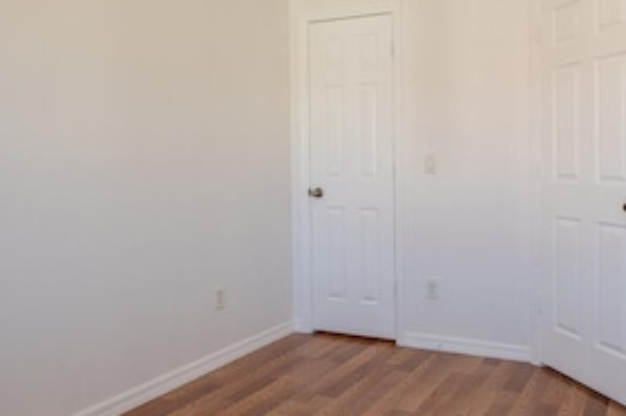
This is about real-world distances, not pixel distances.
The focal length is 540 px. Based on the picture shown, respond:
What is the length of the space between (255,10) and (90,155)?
4.66 feet

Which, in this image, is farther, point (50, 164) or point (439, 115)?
point (439, 115)

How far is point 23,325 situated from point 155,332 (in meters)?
0.63

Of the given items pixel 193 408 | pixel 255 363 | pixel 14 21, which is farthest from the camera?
pixel 255 363

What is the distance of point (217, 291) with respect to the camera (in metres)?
3.24

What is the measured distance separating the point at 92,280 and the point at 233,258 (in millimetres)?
853

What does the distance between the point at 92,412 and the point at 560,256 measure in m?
2.30

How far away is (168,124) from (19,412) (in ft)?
4.51

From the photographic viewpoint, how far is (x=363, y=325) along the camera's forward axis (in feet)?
11.7

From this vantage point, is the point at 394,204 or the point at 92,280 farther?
the point at 394,204

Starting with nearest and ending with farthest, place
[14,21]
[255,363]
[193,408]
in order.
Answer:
[14,21], [193,408], [255,363]

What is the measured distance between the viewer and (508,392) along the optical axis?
2596 millimetres

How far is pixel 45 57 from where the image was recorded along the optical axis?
2427 mm

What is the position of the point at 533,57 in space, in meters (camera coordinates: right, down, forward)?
(1.23, -0.84, 2.77)

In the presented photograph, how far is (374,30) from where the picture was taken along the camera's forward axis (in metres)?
3.36

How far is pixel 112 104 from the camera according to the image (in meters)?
2.67

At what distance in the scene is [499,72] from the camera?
292 cm

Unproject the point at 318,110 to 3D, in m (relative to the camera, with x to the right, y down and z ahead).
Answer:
(0.08, -0.66, 3.63)

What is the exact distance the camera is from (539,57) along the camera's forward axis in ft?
8.91

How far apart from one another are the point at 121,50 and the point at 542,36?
82.5 inches

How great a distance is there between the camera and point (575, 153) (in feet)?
8.19

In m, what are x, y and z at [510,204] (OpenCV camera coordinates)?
(1.15, -0.02, 2.94)

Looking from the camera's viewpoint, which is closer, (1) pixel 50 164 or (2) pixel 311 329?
(1) pixel 50 164
